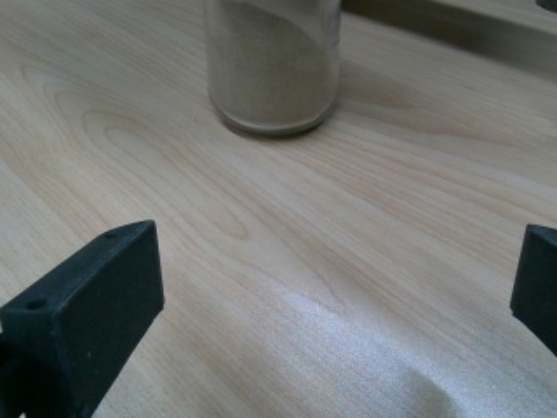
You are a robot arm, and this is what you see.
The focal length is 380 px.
<question>Say the depth of the spot at <21, 28>. Answer in m. Answer in a sentence.</question>
<answer>The camera's distance to the spot at <21, 28> comes out to 0.267m.</answer>
<question>What's the depth to the spot at <359, 302>? Answer in m. Tell me briefly.</question>
<answer>The spot at <359, 302> is at a depth of 0.127m.</answer>
<question>Find the depth of the spot at <505, 284>. Answer in m. Answer in a sentence.</question>
<answer>The estimated depth of the spot at <505, 284> from the camera is 0.130m.</answer>
<question>what depth is the spot at <249, 385> at
Answer in m. Answer in a sentence.</question>
<answer>Looking through the camera, the spot at <249, 385> is about 0.110m away.</answer>
<question>Which one's further back, the spot at <368, 265> or the spot at <361, 46>? Answer in a sentence.</question>
<answer>Between the spot at <368, 265> and the spot at <361, 46>, the object deeper in the scene is the spot at <361, 46>.</answer>
